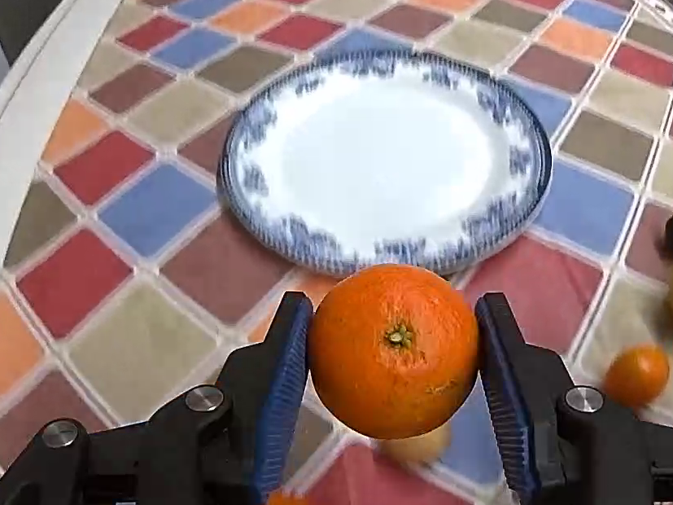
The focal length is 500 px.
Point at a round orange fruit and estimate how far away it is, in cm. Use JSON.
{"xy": [391, 336], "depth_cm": 9.4}
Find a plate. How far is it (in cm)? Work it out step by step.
Location: (360, 160)
Opposite edges: (220, 166), (551, 158)
Apparent size = sqrt((551 - 220)**2 + (166 - 158)**2) = 331 px
Physical size ~ 21.9 cm
Depth = focal length * physical size / apparent size = 500 * 21.9 / 331 = 33.1 cm
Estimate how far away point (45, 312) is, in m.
0.243
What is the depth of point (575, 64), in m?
0.437
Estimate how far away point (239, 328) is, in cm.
24.7
